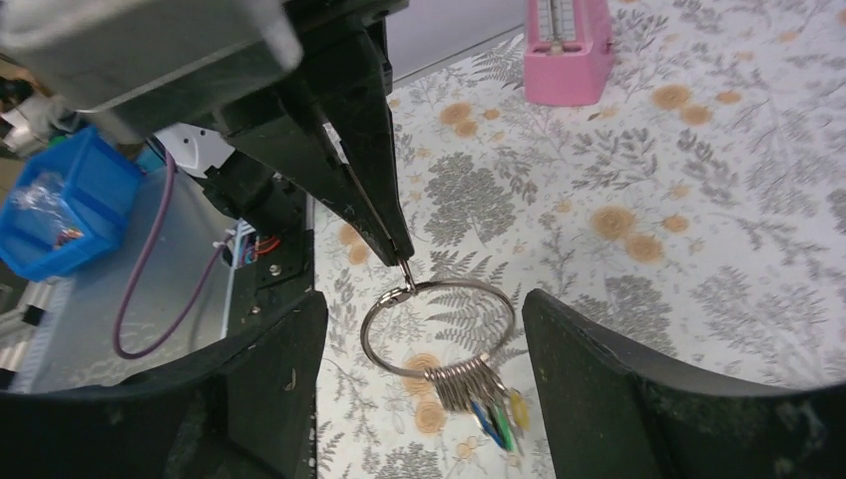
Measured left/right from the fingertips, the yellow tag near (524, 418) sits 8.1 cm right.
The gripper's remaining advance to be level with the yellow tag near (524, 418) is 3.5 cm.
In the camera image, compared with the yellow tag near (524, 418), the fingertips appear higher.
